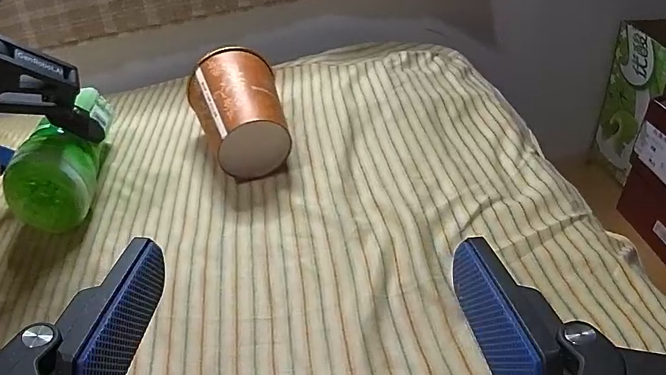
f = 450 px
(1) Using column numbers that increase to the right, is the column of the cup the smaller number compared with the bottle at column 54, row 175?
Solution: no
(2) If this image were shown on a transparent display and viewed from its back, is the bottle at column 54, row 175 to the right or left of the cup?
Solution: right
